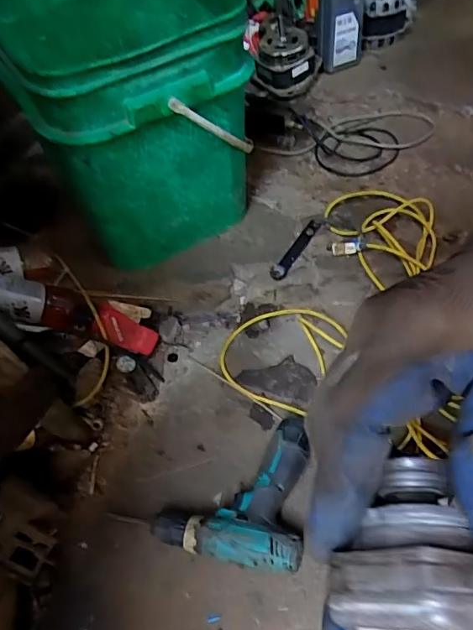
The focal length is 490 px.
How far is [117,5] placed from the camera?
657 millimetres

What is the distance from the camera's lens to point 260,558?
54.4 cm

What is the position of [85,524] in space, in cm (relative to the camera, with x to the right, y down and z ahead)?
(-19.0, 26.6, 61.2)

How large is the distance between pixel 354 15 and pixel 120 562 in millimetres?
940

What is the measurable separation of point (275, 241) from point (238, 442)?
0.342 meters

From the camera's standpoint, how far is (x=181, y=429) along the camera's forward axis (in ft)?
2.312

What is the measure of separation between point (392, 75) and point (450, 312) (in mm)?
953

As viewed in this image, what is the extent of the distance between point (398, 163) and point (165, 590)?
0.796 meters

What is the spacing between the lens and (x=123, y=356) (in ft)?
2.416

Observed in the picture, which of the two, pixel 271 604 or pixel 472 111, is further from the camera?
pixel 472 111

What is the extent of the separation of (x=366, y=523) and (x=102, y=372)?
0.622m

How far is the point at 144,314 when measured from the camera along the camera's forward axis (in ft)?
2.515

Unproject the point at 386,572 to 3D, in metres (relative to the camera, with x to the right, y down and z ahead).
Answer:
(0.045, 0.077, 0.137)

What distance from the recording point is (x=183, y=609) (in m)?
0.559

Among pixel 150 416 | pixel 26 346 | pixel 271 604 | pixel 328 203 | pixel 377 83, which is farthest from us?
pixel 377 83

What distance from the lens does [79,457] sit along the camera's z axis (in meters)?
0.669

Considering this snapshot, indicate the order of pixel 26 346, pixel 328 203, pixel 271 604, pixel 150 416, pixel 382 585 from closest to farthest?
pixel 382 585 < pixel 271 604 < pixel 26 346 < pixel 150 416 < pixel 328 203

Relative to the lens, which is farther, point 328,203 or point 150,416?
point 328,203

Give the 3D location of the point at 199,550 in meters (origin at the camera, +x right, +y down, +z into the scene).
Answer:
(-0.044, 0.282, 0.567)

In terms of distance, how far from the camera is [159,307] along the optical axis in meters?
0.792

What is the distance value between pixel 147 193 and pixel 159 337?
0.713ft

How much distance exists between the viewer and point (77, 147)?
0.577m

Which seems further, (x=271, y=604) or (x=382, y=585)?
(x=271, y=604)
